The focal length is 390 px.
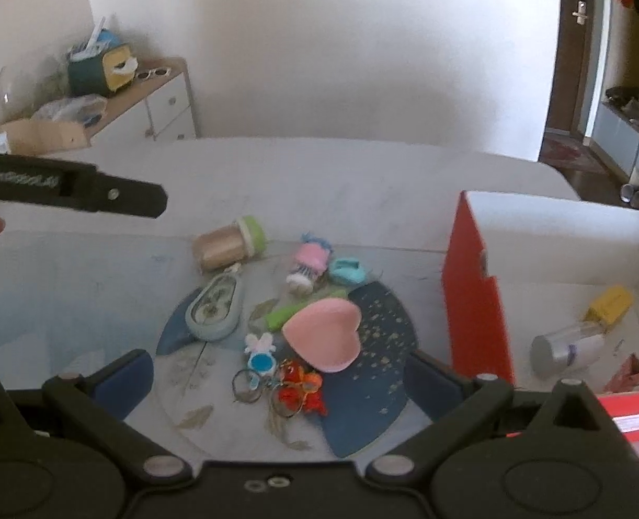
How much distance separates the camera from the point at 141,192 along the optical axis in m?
0.17

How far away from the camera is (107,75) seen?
870 mm

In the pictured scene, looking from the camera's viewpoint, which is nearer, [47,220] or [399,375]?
[399,375]

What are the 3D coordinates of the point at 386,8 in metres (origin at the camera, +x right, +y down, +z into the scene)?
(0.217, -0.739, 0.972)

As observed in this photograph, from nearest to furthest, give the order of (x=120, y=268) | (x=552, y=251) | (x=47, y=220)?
(x=552, y=251) < (x=120, y=268) < (x=47, y=220)

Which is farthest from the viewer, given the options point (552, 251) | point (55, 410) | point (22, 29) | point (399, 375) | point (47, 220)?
point (22, 29)

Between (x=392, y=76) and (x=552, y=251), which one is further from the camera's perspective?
(x=392, y=76)

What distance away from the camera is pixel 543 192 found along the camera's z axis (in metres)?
0.52

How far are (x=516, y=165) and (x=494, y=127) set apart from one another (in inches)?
27.90

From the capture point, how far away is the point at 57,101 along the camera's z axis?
707 mm

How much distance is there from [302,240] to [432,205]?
0.590ft

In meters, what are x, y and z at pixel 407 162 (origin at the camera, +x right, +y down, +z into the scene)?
(0.136, -0.147, 0.576)

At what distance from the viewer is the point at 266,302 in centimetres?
37.1

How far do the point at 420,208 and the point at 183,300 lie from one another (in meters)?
0.31

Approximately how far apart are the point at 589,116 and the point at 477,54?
1940 mm

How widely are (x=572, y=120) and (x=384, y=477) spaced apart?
3205mm

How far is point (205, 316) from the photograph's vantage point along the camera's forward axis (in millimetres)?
340

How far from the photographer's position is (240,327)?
349 millimetres

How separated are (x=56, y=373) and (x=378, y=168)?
1.624 feet

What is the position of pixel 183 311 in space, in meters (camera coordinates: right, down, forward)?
(-0.132, 0.051, 0.363)

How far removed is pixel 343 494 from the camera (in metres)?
0.05

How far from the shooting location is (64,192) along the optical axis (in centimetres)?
13.2

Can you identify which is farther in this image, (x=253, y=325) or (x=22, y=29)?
(x=22, y=29)
